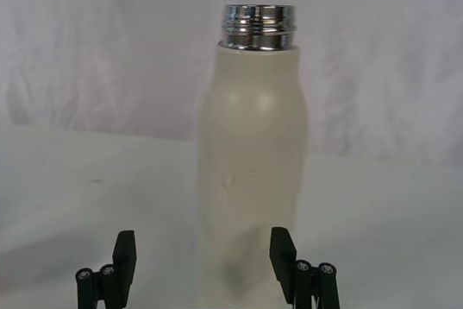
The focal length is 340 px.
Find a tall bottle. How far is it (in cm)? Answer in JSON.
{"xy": [253, 122], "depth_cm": 18.4}
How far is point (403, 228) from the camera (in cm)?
35.6
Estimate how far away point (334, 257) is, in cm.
31.5
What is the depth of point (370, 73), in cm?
53.0
